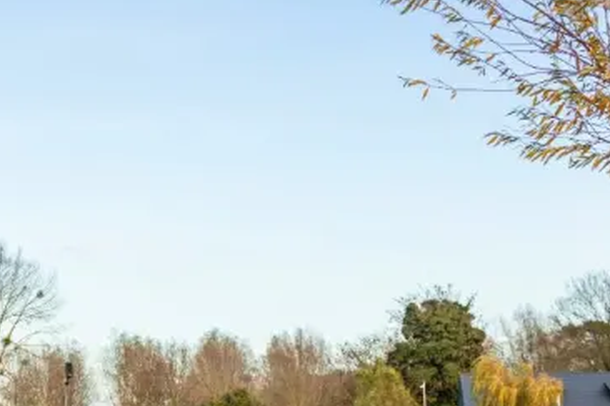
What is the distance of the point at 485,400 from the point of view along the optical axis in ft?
233

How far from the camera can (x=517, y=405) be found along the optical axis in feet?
232

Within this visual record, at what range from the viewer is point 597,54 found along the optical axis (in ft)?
26.7

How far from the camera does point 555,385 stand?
71.9m
